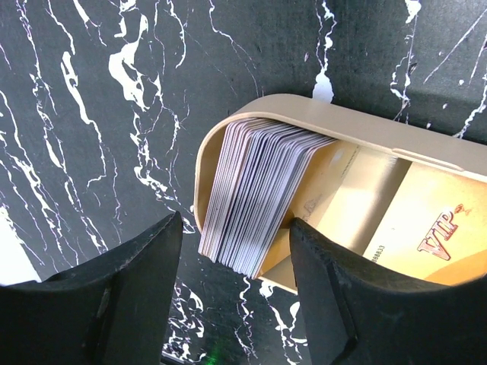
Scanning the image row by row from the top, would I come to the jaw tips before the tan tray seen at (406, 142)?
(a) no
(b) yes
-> a
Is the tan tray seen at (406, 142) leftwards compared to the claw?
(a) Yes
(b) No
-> b
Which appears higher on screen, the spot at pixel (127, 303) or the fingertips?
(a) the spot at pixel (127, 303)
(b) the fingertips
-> b
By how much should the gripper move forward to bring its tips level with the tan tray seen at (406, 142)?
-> 7 mm
